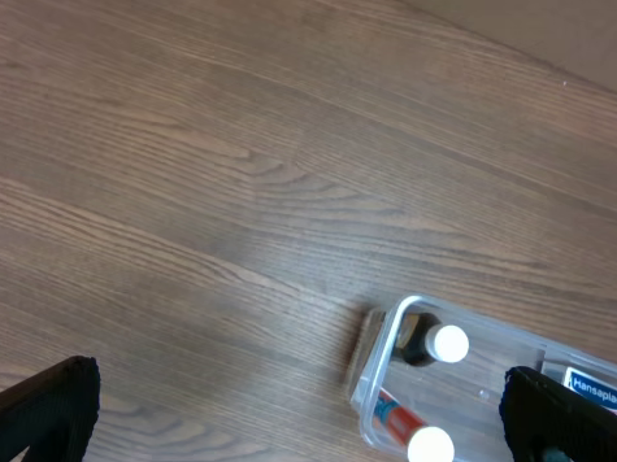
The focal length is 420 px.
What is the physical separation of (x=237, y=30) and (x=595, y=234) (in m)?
0.498

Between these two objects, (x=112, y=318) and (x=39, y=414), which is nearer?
(x=39, y=414)

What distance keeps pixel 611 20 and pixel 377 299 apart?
394 millimetres

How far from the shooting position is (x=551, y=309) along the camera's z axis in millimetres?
497

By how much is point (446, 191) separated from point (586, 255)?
0.193m

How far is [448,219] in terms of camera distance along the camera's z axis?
1.618 feet

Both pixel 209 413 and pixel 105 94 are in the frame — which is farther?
pixel 105 94

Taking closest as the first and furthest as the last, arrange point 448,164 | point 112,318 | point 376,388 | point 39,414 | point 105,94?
point 39,414 → point 376,388 → point 112,318 → point 105,94 → point 448,164

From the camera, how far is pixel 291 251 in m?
0.456

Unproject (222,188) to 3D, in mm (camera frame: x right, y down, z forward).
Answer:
(-93, -46, 454)

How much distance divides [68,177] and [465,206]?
440mm

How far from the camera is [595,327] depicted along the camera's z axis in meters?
0.502

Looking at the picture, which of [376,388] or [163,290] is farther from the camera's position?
[163,290]

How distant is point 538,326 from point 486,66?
32.4 centimetres

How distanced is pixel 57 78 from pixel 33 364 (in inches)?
11.65

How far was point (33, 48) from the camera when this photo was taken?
44.4 cm

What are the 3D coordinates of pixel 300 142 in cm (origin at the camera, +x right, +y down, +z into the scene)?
(-0.9, -10.1, 47.8)

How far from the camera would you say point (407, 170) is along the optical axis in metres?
0.494

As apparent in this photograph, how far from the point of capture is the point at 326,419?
434 millimetres

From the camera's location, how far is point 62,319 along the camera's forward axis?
0.407 meters

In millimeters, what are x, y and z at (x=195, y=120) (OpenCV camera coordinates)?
(-124, -122, 462)

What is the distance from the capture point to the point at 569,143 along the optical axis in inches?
21.18

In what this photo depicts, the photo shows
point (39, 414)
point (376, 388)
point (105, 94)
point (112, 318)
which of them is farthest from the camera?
point (105, 94)
